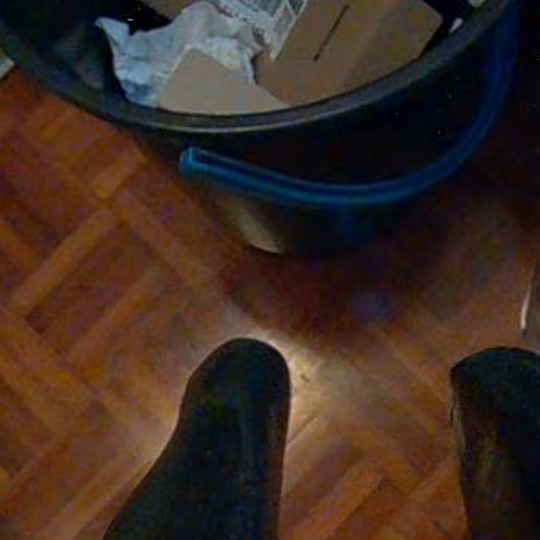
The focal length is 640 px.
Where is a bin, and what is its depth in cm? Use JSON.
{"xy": [310, 178], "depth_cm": 29.0}
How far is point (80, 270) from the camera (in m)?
0.538
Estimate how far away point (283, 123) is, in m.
0.244
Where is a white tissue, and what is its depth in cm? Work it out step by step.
Position in the image: (148, 56)
Endpoints: (115, 64), (256, 41)
Apparent size = sqrt((256 - 115)^2 + (64 - 41)^2) = 143 px
Physical size: about 9.1 cm
Depth = focal length * physical size / apparent size = 640 * 9.1 / 143 = 40.7 cm
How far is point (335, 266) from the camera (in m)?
0.519
